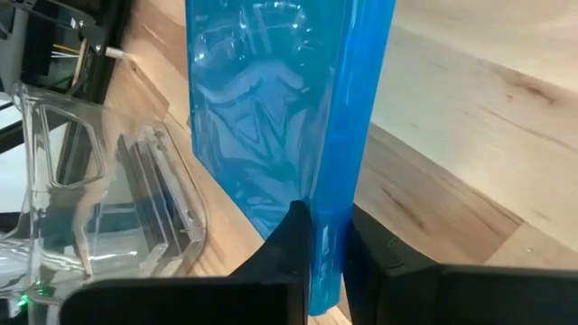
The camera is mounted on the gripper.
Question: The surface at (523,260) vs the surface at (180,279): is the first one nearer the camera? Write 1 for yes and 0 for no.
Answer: 0

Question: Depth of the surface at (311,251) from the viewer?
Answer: Somewhere near 7.8 centimetres.

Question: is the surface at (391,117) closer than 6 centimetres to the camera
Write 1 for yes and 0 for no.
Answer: 0

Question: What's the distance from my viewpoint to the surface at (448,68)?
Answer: It's 11.2 centimetres away.

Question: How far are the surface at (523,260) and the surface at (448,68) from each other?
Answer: My estimate is 7.3 centimetres.

